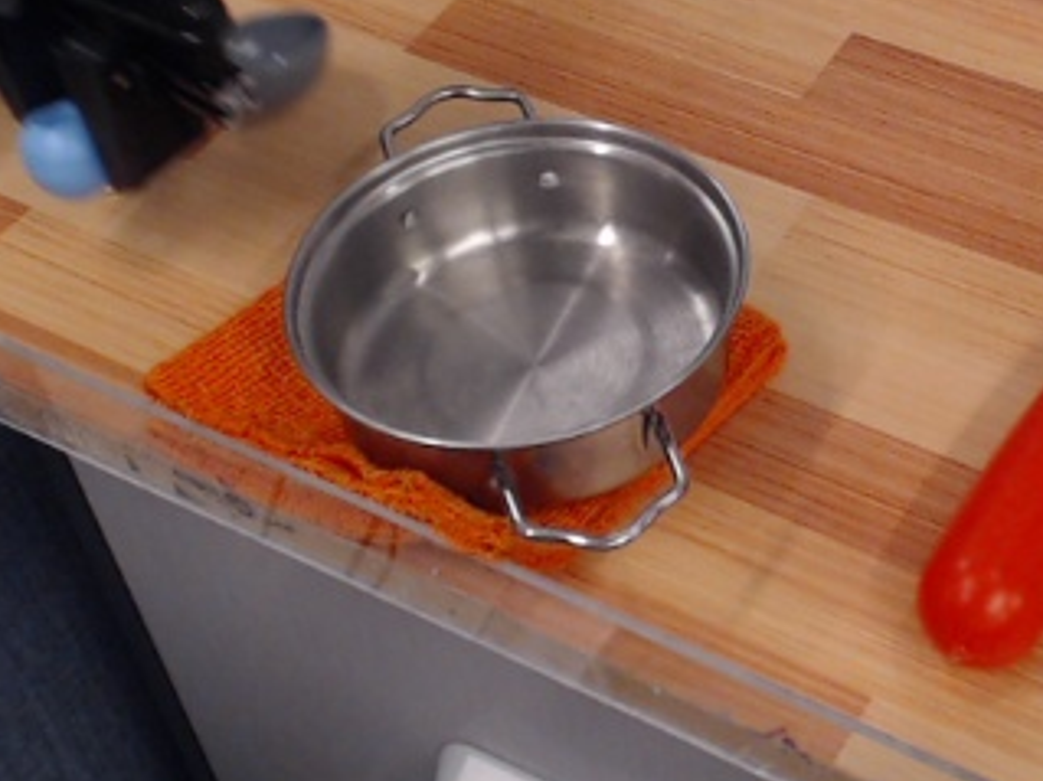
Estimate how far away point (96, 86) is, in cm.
43.7
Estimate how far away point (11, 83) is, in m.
0.467
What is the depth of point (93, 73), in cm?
43.3
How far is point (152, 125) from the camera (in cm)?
46.4
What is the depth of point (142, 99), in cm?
44.3
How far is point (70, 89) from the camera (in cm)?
48.5
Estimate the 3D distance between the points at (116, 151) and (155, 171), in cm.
1.6
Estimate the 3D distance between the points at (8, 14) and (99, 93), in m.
0.039
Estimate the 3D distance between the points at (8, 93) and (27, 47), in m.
0.014
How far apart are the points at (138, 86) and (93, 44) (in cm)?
1.4
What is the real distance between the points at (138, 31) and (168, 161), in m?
0.050
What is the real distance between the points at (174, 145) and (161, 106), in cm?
1.3
